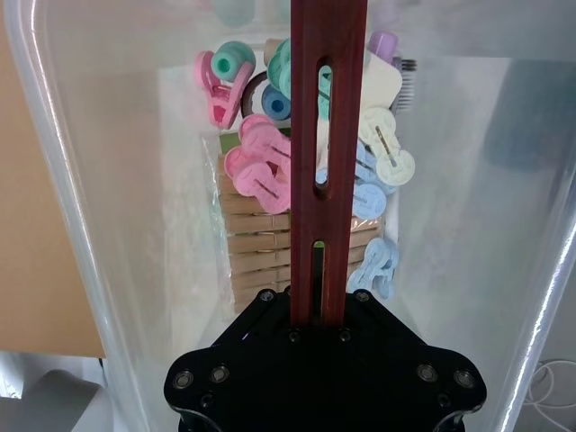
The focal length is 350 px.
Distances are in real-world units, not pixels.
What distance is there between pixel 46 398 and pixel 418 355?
56.7 cm

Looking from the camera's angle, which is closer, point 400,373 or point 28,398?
point 400,373

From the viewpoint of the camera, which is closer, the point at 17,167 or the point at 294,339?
the point at 294,339

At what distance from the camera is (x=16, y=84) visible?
0.340 meters

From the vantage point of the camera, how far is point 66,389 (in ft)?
1.660

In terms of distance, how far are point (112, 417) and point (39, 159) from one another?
1.371 ft

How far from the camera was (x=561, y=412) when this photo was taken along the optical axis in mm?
1153

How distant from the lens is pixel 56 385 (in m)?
0.504

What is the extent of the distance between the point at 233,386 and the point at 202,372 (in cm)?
1.2

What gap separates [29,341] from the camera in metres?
0.464

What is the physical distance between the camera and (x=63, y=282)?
1.406ft

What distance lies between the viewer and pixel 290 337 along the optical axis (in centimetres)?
12.5

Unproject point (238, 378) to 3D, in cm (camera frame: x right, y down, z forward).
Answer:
(-1.5, 5.1, 10.9)

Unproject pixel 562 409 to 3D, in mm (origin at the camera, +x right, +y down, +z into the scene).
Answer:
(906, 632, 1150)

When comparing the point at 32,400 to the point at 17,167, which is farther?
the point at 32,400

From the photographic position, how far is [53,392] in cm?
49.5

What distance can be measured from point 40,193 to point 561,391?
150.7 cm
